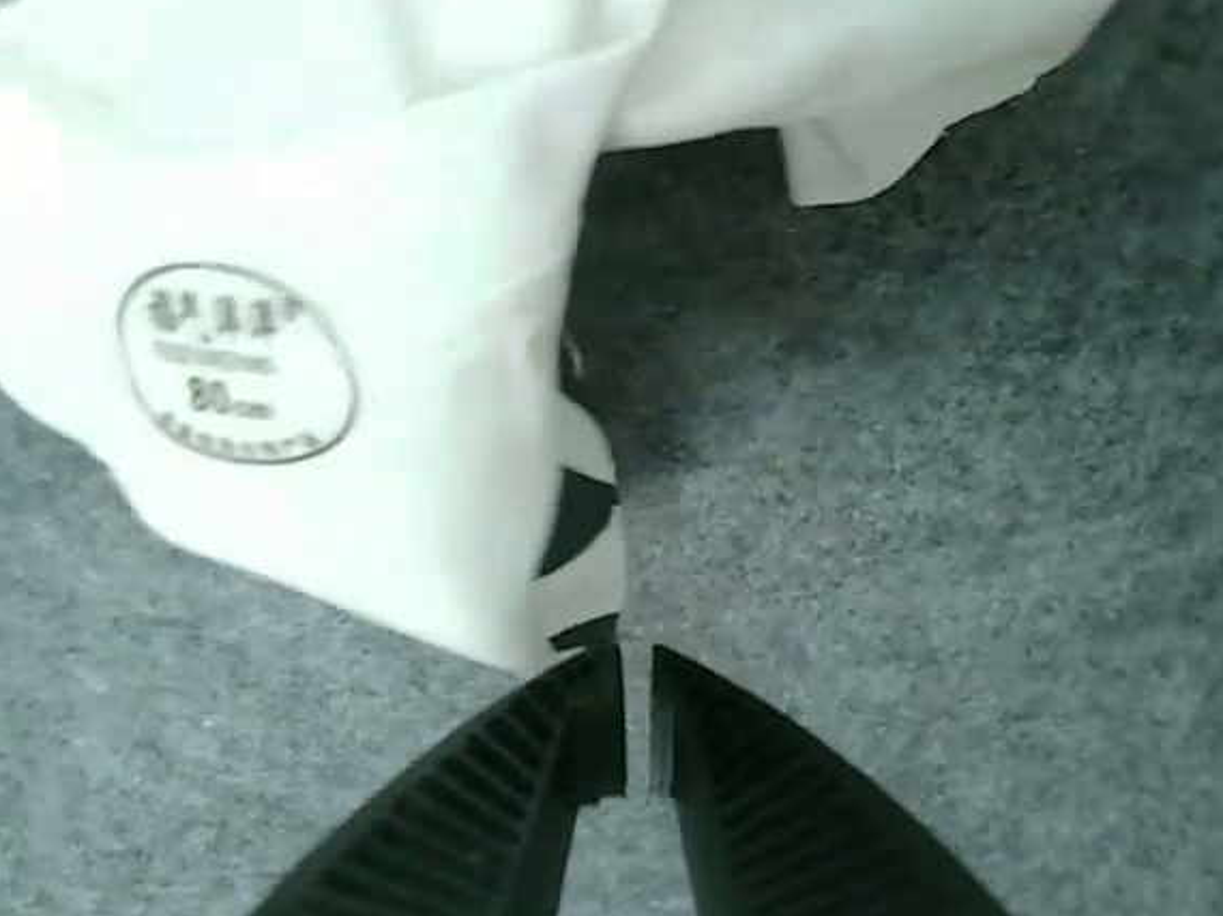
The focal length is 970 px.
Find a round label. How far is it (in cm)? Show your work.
Position in the image: (239, 367)
Edges: (238, 269), (238, 462)
Apparent span = 462 - 269 = 193 px
Actual span ≈ 2.1 cm
Depth = focal length × actual span / apparent span = 970 × 2.1 / 193 = 10.6 cm
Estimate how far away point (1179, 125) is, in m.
0.160
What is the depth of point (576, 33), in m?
0.097
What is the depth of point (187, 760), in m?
0.209
